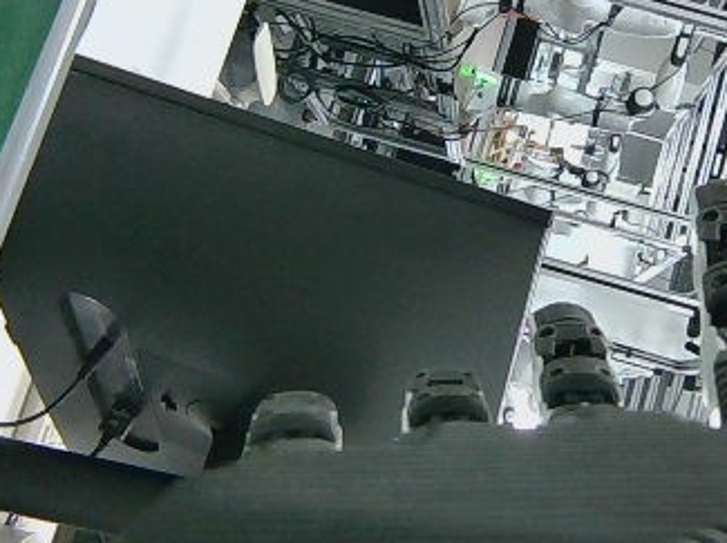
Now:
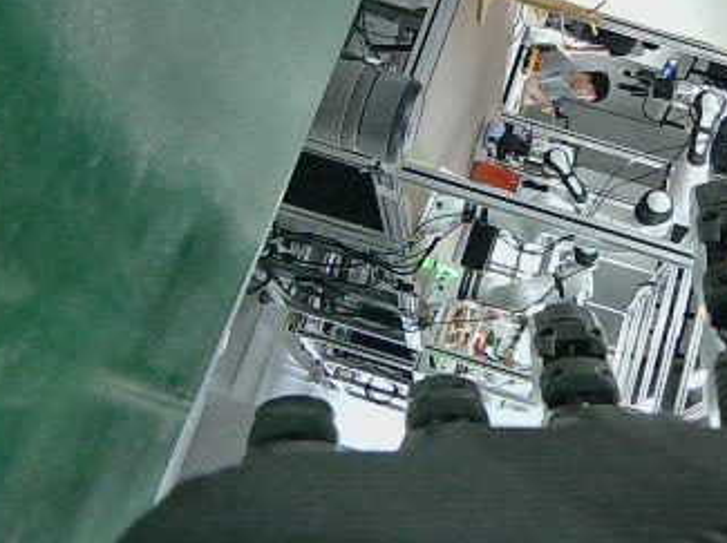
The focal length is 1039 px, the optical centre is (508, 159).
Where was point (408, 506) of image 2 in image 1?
on the gripper
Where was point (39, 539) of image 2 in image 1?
out of view
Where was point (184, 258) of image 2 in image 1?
out of view
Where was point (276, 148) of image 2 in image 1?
out of view
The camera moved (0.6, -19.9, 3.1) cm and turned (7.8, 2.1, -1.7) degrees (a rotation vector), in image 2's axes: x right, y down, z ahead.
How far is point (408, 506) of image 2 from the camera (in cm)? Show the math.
In image 1: it moves with the camera, so can't triangulate
Depth ≈ 9.6 cm
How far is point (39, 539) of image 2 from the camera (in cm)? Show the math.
In image 1: out of view, so can't triangulate
Depth ≈ 19.9 cm
